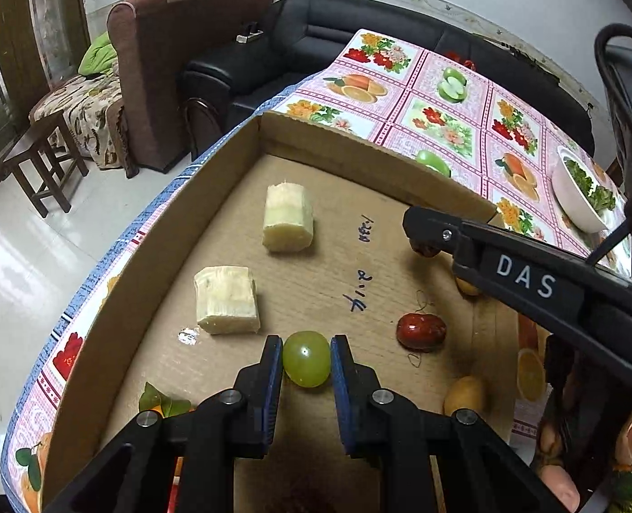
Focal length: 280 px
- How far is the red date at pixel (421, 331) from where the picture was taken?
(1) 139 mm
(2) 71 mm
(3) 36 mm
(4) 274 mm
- 1
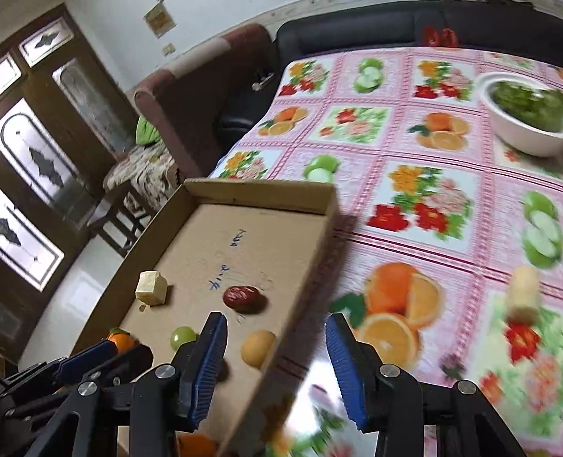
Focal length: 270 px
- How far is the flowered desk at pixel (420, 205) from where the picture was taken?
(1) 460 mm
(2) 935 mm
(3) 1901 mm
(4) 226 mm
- 4
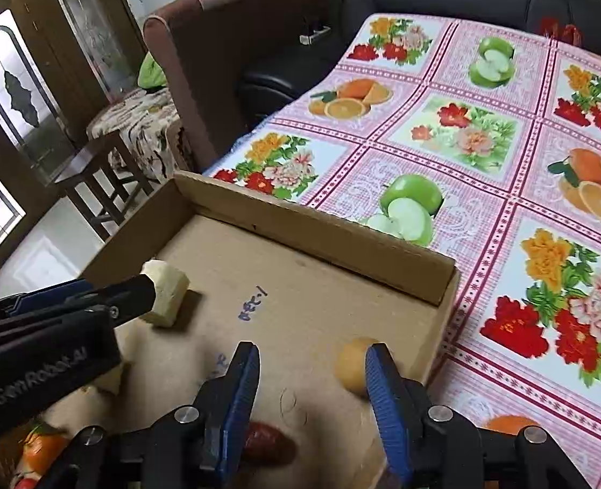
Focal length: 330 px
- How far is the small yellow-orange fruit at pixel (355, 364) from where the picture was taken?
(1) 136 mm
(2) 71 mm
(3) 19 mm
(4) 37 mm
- 1
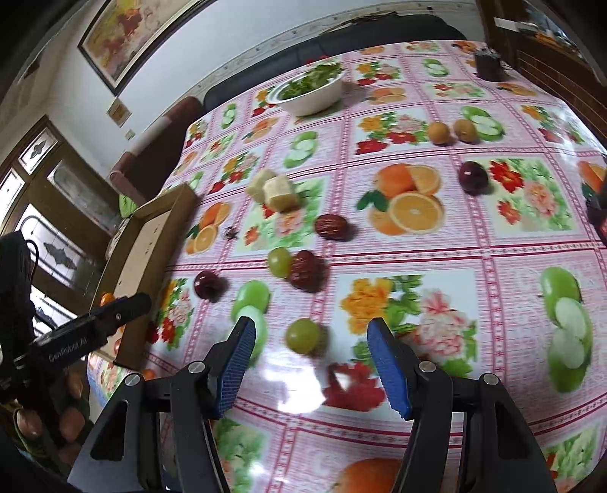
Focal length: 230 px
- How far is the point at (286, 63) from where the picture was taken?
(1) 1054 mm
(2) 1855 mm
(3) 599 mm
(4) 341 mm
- 1
